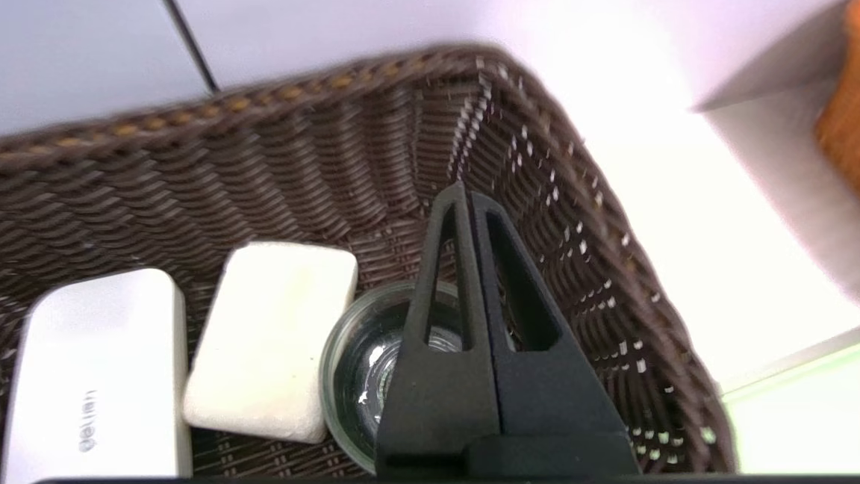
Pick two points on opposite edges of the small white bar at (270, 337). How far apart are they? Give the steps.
True size: about 8.4 cm
Edge pixels: (251, 435), (289, 243)
Apparent size = sqrt((289 - 251)^2 + (435 - 243)^2) = 196 px
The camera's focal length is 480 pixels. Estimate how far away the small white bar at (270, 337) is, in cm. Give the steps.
Depth = focal length * true size / apparent size = 480 * 8.4 / 196 = 20.6 cm
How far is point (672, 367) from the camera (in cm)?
14.9
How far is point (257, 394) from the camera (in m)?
0.197
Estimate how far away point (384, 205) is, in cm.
26.0
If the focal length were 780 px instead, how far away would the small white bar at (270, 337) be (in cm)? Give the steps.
Depth = focal length * true size / apparent size = 780 * 8.4 / 196 = 33.4 cm
